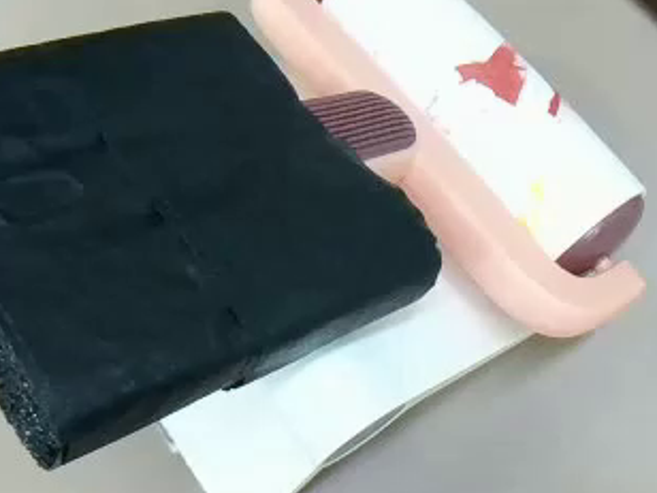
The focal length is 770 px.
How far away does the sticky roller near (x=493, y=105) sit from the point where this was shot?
194mm
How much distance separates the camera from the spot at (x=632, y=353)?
228mm
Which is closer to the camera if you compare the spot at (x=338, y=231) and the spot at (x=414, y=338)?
the spot at (x=338, y=231)
